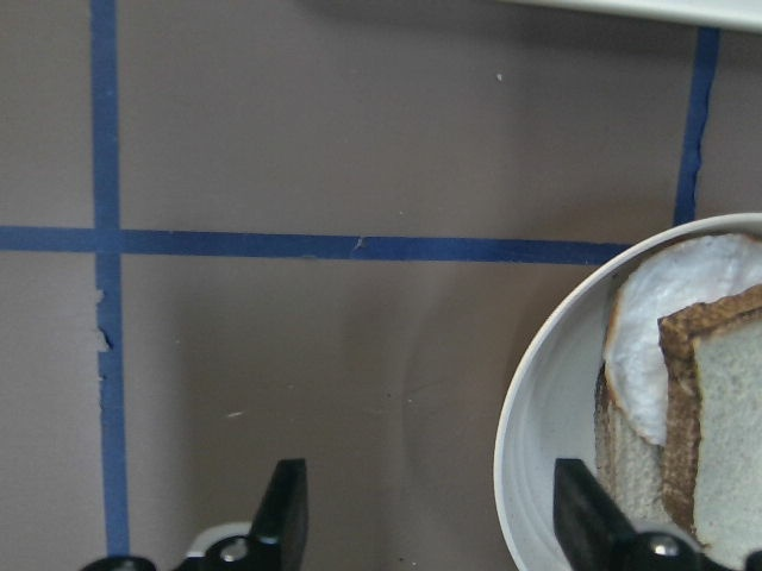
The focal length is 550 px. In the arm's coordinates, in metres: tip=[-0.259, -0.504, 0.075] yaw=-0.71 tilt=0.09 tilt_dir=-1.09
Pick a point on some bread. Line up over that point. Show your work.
Bread: pixel (710, 342)
Spot straight below the gripper: (397, 390)
Error right in the picture ~ 0.103 m
Error up in the picture ~ 0.032 m
Picture right, in the arm's axes = (cos(yaw), sin(yaw)) = (cos(-0.71), sin(-0.71)) = (0.758, -0.652)
Picture up, in the arm's axes = (-sin(yaw), cos(yaw)) = (0.652, 0.758)
Move = error right * picture right + error up * picture up = 0.103 * (0.758, -0.652) + 0.032 * (0.652, 0.758) = (0.099, -0.043) m
Goal = tip + move = (-0.259, -0.504) + (0.099, -0.043) = (-0.160, -0.547) m
Length of the move = sqrt(0.099**2 + (-0.043)**2) = 0.108 m
Lined up already (within 0.02 m)? 0.108 >= 0.02, so no
